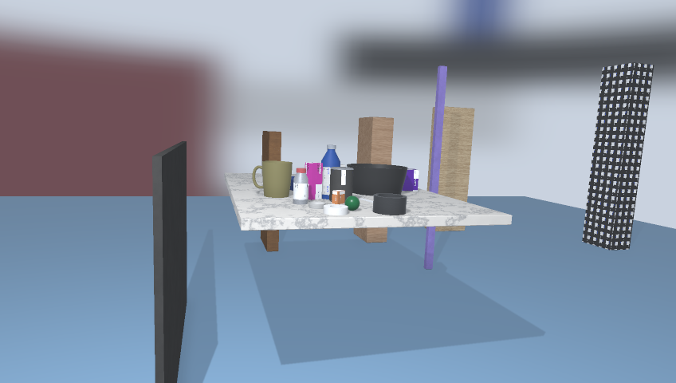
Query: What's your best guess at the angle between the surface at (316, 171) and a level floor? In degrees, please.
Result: 90
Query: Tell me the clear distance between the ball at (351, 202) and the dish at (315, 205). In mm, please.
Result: 57
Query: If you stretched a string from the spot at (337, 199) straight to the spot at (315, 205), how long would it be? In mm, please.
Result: 67
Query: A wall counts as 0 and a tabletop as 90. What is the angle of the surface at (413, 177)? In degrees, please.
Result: 0
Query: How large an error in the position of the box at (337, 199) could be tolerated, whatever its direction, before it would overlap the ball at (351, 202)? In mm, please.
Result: 20
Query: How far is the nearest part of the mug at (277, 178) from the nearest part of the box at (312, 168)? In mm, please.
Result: 50
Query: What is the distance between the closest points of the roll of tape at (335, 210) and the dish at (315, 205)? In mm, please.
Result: 32
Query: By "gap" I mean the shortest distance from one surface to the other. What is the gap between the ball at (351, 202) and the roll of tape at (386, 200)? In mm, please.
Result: 38
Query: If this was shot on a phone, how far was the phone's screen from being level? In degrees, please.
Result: 82
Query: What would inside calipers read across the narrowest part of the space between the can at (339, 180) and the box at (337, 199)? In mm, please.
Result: 70
